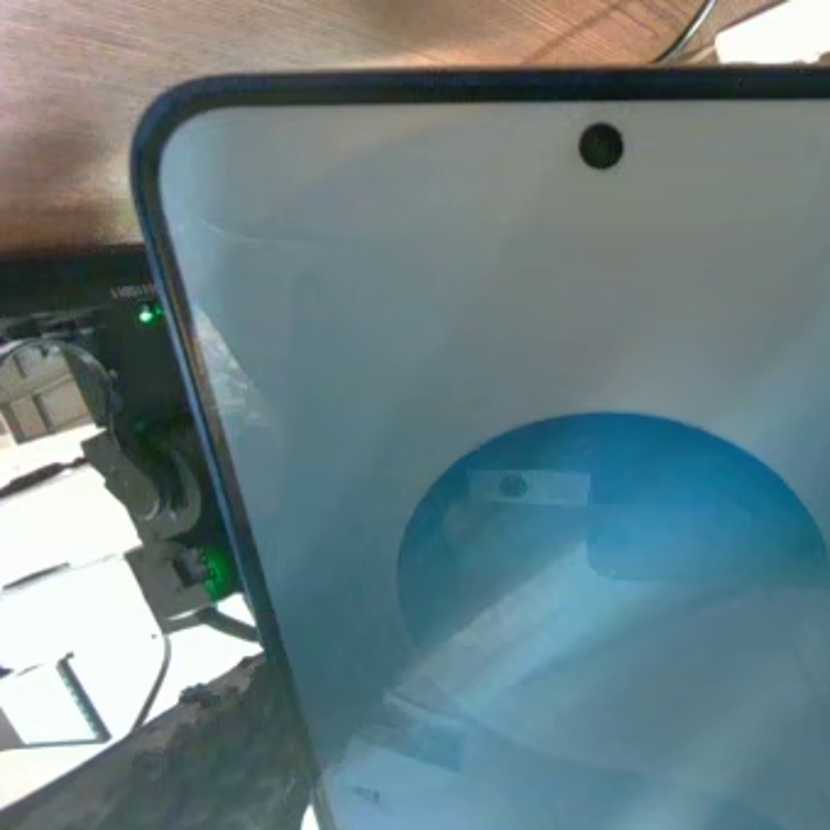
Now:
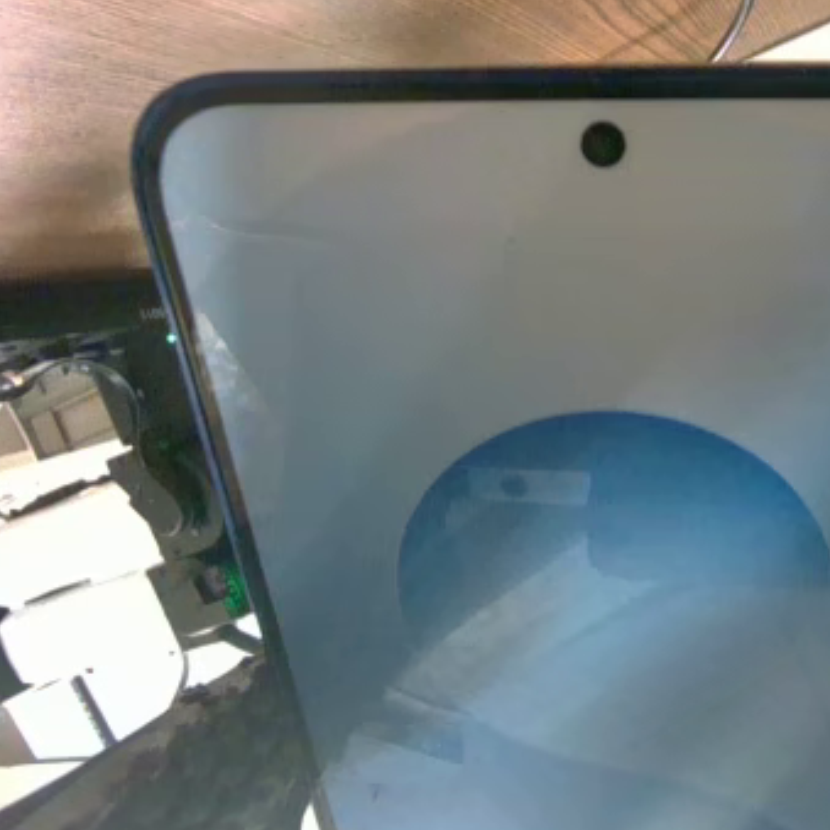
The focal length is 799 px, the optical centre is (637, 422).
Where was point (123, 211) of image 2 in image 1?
[88, 184]
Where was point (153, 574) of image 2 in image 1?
[131, 557]
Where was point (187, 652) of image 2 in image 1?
[168, 635]
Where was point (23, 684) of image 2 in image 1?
[2, 669]
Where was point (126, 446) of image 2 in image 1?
[100, 428]
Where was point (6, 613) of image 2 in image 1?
out of view
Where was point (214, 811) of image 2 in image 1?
on the gripper
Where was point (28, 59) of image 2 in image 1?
out of view
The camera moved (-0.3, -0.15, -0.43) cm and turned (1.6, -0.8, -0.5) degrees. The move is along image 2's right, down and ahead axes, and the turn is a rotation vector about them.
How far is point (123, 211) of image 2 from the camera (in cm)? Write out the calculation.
Match in image 1: (88, 184)
Lens distortion: small
Corrected for the turn = (88, 184) rotated by (-1.6, 0.8, 0.5) degrees = (110, 206)
Disparity in x = 110 - 123 = -13 px
Pixels from centre = 110 - 637 = -527 px
Depth = (focal length * move right - pixels from centre * move ahead) / disparity = (799 * (-0.3) - (-527) * (-0.43)) / (-13) = (-239.7 - 226.61) / (-13) = -466.31 / (-13) = 35.9 cm
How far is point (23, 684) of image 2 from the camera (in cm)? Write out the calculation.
Match in image 1: (2, 669)
Lens distortion: too large to triangulate
Depth ~ 53.2 cm
